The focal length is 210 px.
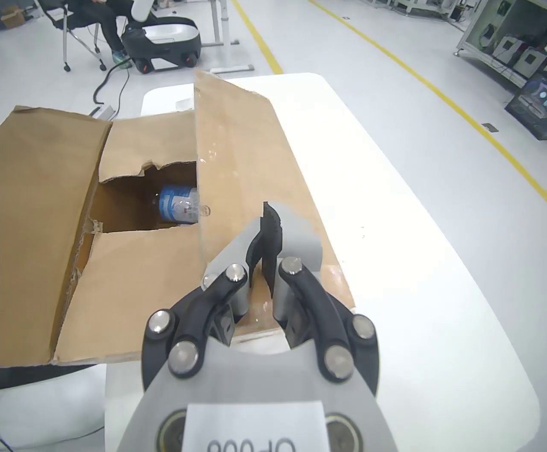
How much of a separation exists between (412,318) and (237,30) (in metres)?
3.440

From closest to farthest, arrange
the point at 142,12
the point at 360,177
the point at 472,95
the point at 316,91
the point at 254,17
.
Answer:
the point at 360,177, the point at 316,91, the point at 142,12, the point at 472,95, the point at 254,17

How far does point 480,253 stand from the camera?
107.5cm

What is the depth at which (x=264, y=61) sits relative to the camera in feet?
6.545

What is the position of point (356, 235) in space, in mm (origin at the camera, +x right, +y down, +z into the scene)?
(148, 18, 383)

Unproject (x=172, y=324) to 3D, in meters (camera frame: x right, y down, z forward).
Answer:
(-0.035, 0.034, 0.069)

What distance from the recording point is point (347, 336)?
2.72 inches

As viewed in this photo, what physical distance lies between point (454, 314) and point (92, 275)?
482 mm

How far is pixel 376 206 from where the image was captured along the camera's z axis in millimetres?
417

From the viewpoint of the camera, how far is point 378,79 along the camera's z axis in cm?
193.6

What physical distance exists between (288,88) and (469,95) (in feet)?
8.221

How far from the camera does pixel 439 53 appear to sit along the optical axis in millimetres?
2458

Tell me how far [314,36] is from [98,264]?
10.967ft

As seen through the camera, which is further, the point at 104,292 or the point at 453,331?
the point at 453,331

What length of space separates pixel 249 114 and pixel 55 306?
0.260 meters

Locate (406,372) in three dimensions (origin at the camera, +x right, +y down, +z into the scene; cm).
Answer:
(18.3, 20.2, 28.0)

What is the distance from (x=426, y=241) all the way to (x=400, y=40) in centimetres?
362.8

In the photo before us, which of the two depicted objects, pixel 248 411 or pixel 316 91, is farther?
pixel 316 91

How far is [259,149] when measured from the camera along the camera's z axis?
0.215 metres

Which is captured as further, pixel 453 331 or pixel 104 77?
pixel 104 77

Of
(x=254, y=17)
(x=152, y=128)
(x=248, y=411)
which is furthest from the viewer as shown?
(x=254, y=17)

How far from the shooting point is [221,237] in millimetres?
144

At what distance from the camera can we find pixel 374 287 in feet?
1.103
